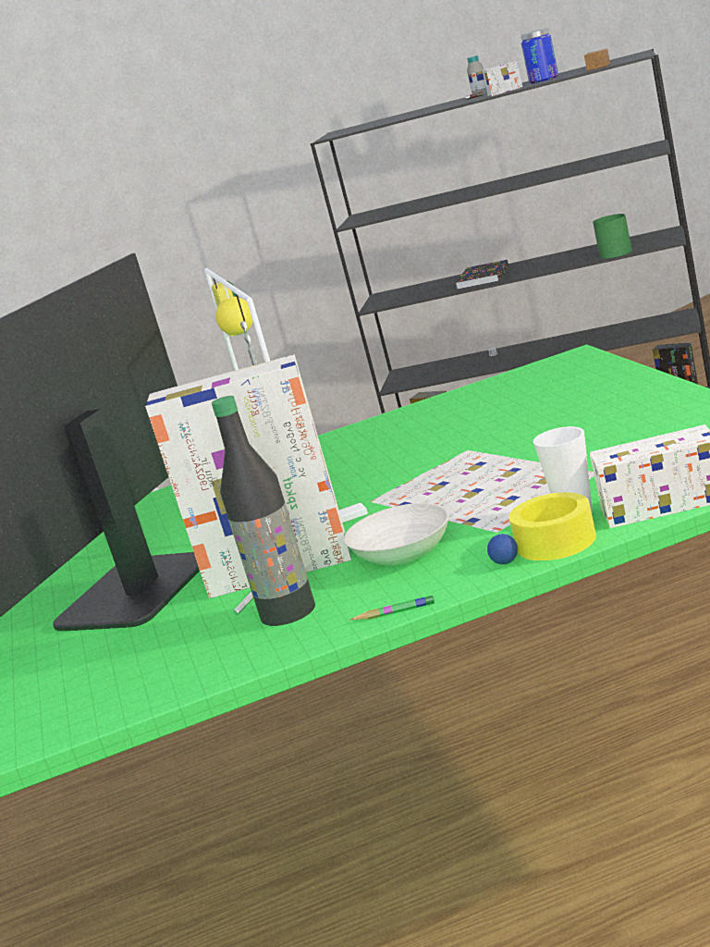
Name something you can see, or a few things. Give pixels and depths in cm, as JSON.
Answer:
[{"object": "bottle", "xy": [261, 525], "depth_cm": 156.9}, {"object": "ball", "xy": [233, 315], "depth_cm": 198.4}]

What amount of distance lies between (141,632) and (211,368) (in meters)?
2.410

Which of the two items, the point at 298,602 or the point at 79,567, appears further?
the point at 79,567

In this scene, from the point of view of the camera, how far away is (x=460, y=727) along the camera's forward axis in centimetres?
263.9

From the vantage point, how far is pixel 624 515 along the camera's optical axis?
5.330 ft

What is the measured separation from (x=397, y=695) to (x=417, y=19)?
2.546 m

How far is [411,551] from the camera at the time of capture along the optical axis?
65.14 inches

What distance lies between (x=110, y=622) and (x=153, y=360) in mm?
438

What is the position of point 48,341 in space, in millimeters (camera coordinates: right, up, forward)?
(-424, 182, 1723)

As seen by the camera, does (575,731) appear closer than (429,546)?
No

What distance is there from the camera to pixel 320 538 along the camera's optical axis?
5.713ft

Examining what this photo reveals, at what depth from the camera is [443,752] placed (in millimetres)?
2568

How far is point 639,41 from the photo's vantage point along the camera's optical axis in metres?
4.894

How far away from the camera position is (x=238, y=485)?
1.557 meters

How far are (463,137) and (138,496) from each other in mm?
2975

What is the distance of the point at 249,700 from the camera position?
1500 mm

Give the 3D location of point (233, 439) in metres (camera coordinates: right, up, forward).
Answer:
(-0.152, 0.042, 1.554)

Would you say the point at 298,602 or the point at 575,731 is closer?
the point at 298,602
